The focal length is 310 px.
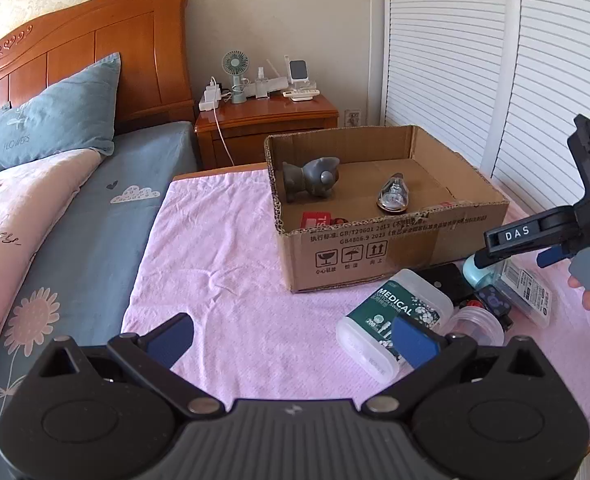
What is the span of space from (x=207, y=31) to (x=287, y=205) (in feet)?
3.466

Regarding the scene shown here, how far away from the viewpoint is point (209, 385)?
0.746 ft

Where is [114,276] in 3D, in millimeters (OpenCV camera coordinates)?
(-300, 60, 443)

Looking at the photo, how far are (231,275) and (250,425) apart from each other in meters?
0.275

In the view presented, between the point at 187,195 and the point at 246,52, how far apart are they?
0.947m

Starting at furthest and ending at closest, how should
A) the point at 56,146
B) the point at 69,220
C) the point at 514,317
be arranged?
the point at 56,146 → the point at 69,220 → the point at 514,317

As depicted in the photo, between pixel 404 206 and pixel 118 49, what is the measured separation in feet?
3.739

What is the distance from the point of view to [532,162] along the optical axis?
51.0cm

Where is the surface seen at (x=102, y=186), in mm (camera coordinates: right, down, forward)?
(-505, -142, 678)

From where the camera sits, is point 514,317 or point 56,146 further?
point 56,146

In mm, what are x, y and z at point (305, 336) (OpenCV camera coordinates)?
(10, 85, 262)

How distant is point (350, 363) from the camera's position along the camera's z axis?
239 millimetres

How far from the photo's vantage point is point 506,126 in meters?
0.564

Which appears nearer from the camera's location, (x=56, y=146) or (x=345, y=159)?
(x=345, y=159)

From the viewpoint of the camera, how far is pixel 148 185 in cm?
67.1

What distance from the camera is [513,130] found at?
54.5 cm

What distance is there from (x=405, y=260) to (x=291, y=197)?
16.7cm

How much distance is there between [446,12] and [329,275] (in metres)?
0.929

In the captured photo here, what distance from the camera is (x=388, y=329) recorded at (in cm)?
21.4

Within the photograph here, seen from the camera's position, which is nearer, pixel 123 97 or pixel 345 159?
pixel 345 159

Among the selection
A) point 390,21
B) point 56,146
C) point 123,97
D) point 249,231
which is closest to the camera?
point 249,231

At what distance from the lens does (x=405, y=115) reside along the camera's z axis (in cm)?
112.2

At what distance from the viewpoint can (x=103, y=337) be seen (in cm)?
35.1
